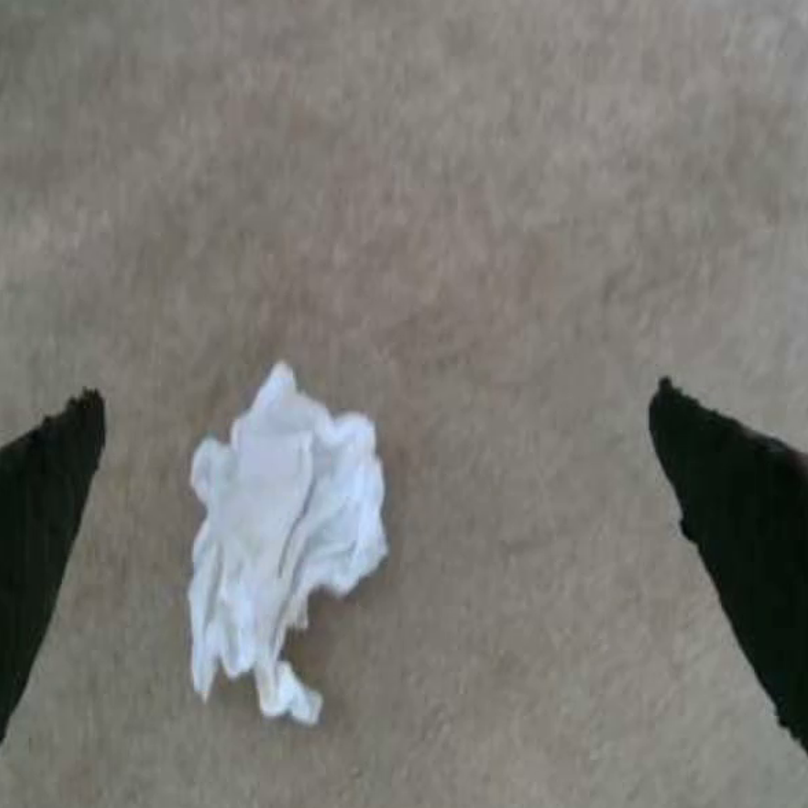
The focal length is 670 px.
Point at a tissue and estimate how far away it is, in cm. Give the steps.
Position in the image: (285, 536)
Edge pixels: (194, 541), (386, 546)
Size in the image = √((386 - 194)² + (546 - 541)²) = 192 px
True size ≈ 8.2 cm
Distance from the camera = focal length × true size / size in the image = 670 × 8.2 / 192 = 28.6 cm
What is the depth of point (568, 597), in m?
0.270
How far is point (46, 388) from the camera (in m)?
0.359
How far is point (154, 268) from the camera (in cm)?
37.5
